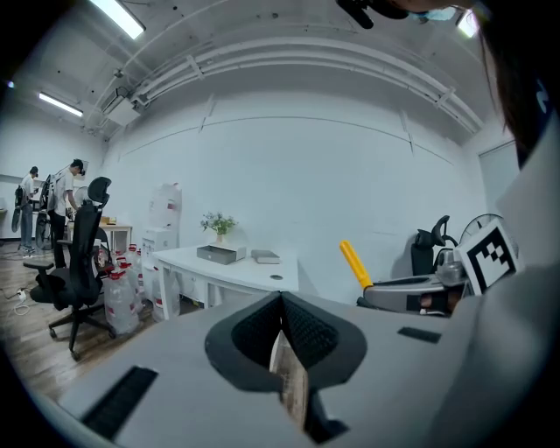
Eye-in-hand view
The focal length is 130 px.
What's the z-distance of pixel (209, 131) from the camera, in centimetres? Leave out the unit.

129.3

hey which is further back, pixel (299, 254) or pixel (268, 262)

pixel (299, 254)

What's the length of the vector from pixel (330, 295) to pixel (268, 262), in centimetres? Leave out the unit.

71.8

